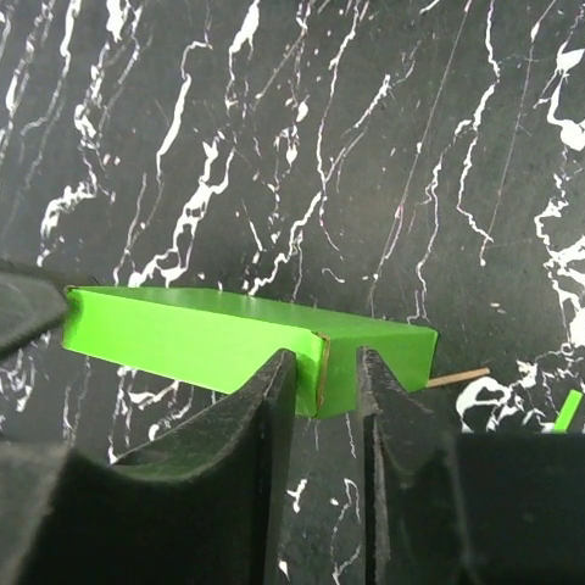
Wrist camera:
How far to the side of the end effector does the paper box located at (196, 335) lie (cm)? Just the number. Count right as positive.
-4.1

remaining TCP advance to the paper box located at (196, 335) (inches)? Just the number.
0.7

